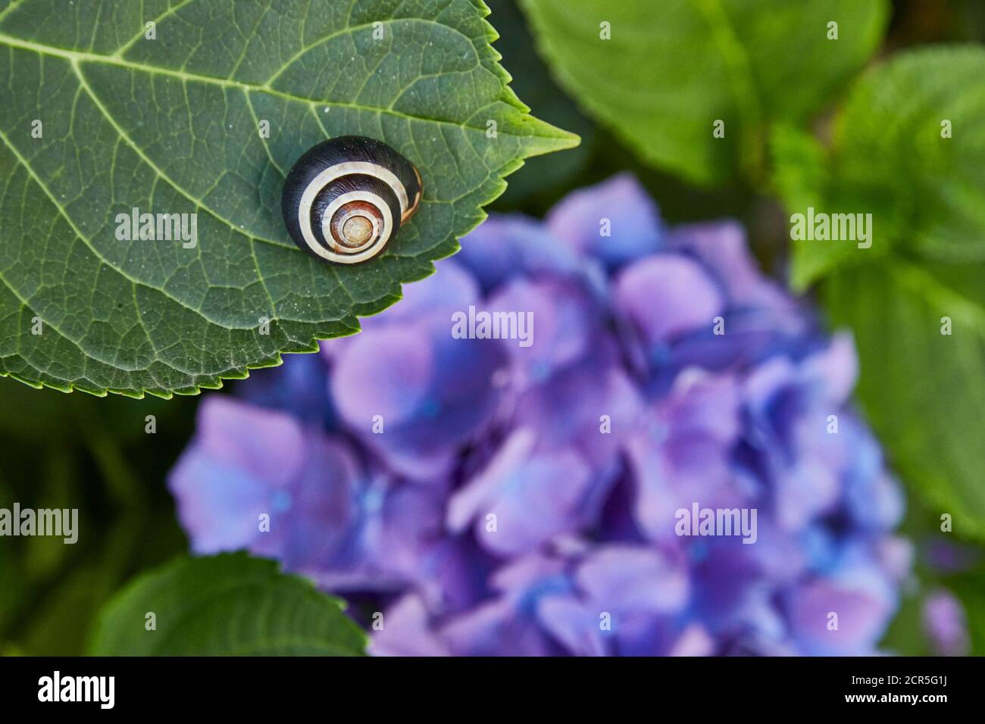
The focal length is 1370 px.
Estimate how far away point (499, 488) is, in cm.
26.7
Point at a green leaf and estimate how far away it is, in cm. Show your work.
Location: (223, 613)
Edge pixels: (101, 612), (361, 631)
Size in pixels = √((361 − 101)² + (631 − 612)²) = 261 px
Physical size ≈ 5.2 cm
Depth = focal length × physical size / size in pixels = 1370 × 5.2 / 261 = 27.3 cm
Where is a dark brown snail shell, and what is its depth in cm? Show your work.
Location: (348, 198)
Edge pixels: (288, 229), (413, 166)
Size in pixels = √((413 − 288)² + (229 − 166)²) = 140 px
Physical size ≈ 2.2 cm
Depth = focal length × physical size / size in pixels = 1370 × 2.2 / 140 = 21.5 cm
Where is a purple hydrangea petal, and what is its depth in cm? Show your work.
Location: (620, 216)
Edge pixels: (547, 216), (662, 226)
Size in pixels = √((662 − 547)² + (226 − 216)²) = 115 px
Physical size ≈ 2.5 cm
Depth = focal length × physical size / size in pixels = 1370 × 2.5 / 115 = 29.8 cm
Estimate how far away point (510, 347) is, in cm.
27.3
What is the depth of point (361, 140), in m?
0.214
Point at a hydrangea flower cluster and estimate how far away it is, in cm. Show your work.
Location: (565, 453)
Edge pixels: (187, 453), (879, 459)
Size in pixels = √((879 − 187)² + (459 − 453)²) = 692 px
Physical size ≈ 14.0 cm
Depth = focal length × physical size / size in pixels = 1370 × 14.0 / 692 = 27.7 cm
